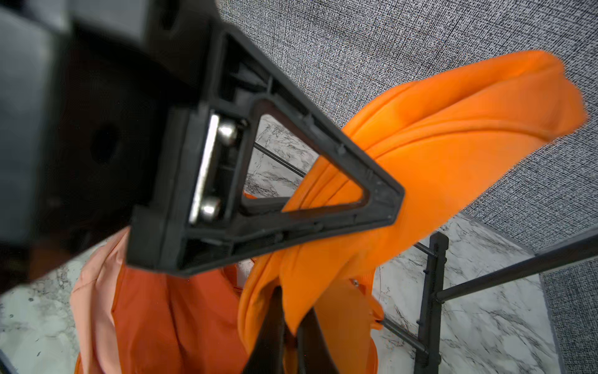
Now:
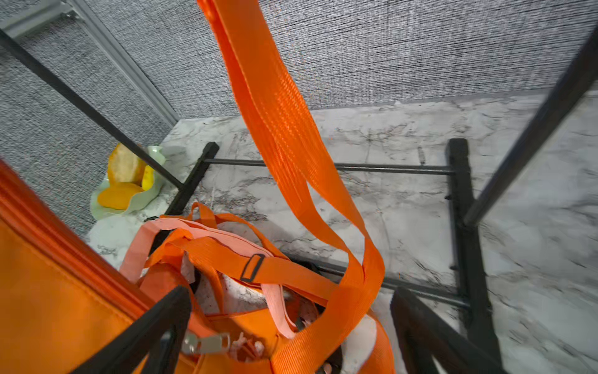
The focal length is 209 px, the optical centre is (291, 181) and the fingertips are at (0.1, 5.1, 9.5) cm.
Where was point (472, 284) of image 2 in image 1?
[432, 340]
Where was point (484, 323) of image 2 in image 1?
[433, 368]
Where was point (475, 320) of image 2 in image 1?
[429, 364]
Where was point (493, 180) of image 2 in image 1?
[466, 282]
